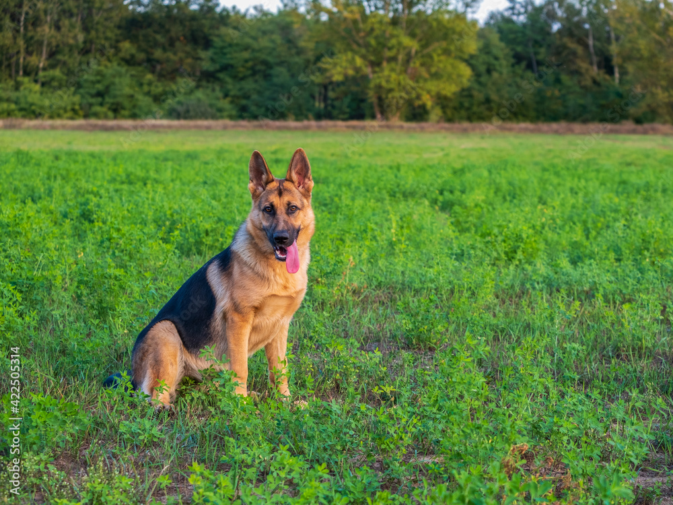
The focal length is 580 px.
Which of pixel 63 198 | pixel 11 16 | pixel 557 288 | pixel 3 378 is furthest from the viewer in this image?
pixel 11 16

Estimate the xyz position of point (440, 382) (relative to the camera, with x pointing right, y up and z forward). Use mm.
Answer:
(646, -809, 3596)

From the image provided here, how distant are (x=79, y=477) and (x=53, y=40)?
62.9 m

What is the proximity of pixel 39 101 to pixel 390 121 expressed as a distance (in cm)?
3143

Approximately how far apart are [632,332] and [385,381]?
236 centimetres

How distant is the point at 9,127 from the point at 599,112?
5190 cm

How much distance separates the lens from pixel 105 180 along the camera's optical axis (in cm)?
1438

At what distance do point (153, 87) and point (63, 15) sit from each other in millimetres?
11330

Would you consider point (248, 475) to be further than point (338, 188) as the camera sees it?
No

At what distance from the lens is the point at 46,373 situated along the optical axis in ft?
14.5

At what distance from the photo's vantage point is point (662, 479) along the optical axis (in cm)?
328

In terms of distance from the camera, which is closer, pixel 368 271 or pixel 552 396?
pixel 552 396

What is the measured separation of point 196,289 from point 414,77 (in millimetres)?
55898

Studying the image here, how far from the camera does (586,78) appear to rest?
6125 cm

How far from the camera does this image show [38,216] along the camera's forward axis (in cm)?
844

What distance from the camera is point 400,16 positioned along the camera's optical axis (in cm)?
5531

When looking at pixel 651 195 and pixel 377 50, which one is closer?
pixel 651 195

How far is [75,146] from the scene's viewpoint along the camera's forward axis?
26.2m

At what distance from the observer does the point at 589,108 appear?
57844 mm

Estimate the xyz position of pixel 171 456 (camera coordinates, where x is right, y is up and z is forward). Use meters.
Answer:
(-0.97, -1.19, 3.38)

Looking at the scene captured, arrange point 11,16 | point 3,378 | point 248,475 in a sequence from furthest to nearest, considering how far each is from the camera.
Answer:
1. point 11,16
2. point 3,378
3. point 248,475

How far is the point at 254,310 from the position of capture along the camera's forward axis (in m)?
4.03

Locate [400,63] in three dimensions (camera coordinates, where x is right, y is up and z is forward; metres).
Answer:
(6.19, 18.18, 55.72)
